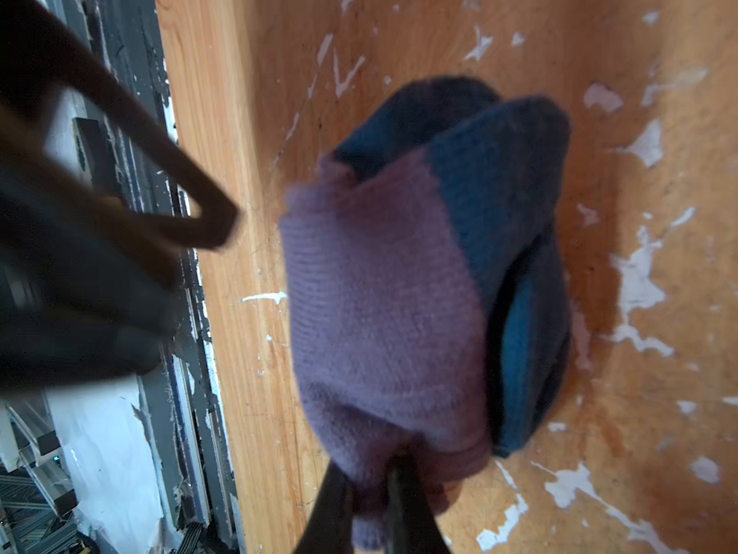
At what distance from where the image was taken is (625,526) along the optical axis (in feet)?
0.315

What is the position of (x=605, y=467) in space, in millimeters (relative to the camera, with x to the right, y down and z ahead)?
(72, 54, 96)

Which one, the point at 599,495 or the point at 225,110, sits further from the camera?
the point at 225,110

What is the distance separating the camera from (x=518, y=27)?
0.085 metres

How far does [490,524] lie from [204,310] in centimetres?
19.0

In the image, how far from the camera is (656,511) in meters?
0.091

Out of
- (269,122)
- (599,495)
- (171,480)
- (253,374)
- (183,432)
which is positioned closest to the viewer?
(599,495)

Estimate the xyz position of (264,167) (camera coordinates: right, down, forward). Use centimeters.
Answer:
(-4.9, -4.9, 14.7)

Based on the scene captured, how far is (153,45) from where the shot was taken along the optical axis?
180 mm

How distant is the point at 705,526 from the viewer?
0.086 meters

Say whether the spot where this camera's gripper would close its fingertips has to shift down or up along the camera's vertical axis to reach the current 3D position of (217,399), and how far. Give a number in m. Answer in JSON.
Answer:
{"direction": "down", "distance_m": 0.032}

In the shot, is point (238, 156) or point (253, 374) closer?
point (238, 156)

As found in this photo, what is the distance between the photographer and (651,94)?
74mm

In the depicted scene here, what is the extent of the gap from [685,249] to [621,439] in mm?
54

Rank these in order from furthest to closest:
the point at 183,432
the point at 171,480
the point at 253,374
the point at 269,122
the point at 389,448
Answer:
the point at 171,480, the point at 183,432, the point at 253,374, the point at 269,122, the point at 389,448

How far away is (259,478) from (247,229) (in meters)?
0.150

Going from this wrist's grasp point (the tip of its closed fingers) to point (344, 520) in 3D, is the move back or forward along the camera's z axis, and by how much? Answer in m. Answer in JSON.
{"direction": "back", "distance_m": 0.032}

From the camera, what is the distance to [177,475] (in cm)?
27.4

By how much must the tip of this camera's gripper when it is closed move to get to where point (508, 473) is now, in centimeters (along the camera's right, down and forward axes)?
(5.0, 1.8, 1.7)

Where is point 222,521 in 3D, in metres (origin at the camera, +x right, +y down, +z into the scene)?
(-0.117, 0.183, 0.254)

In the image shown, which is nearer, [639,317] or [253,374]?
[639,317]

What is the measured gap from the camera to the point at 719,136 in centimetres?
6.9

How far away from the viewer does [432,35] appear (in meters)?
0.097

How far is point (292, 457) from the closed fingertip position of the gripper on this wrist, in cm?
10.6

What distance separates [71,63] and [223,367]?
0.515ft

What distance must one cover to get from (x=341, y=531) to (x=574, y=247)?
3.47 inches
